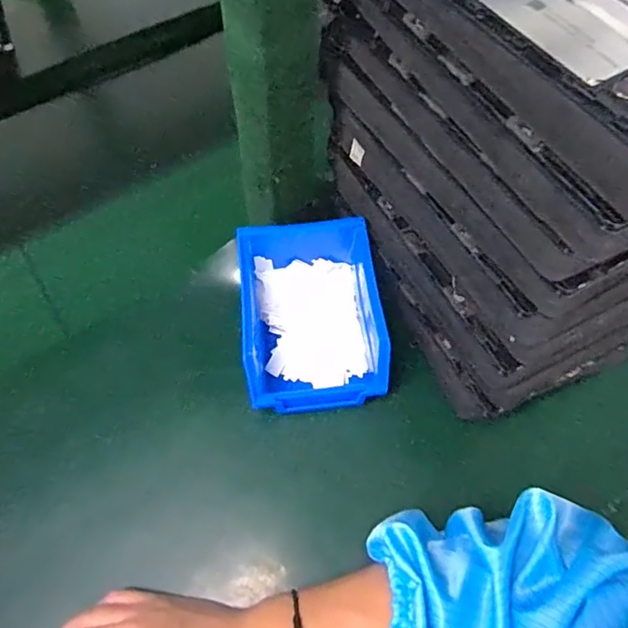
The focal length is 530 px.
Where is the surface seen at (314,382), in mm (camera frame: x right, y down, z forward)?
(1, 56, 436)

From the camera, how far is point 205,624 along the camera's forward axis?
334 mm

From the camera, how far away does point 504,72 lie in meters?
0.244

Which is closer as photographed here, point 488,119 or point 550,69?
point 550,69

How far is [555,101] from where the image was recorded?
0.751 ft

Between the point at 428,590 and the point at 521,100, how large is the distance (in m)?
0.267

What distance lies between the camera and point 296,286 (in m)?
0.470

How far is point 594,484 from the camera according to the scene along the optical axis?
0.410 m

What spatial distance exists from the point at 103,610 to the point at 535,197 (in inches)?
14.19

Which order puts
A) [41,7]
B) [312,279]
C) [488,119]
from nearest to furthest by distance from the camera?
[488,119] < [312,279] < [41,7]

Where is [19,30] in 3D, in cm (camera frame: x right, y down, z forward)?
(-41.9, -40.4, 75.9)

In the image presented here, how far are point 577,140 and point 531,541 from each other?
9.09 inches

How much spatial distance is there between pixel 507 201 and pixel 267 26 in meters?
0.162

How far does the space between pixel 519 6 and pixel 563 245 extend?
112 millimetres

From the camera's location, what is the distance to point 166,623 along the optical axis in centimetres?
32.7

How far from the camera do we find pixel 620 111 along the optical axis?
21.2cm

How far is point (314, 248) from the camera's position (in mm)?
452

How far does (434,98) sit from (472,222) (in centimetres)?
7.1

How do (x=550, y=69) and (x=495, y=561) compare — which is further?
(x=495, y=561)

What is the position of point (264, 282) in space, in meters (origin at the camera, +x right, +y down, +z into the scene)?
(-0.043, -0.027, 0.467)

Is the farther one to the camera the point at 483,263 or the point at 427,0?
the point at 483,263

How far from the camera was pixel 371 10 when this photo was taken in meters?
0.313

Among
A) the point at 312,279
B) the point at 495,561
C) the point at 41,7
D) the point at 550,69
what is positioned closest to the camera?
the point at 550,69
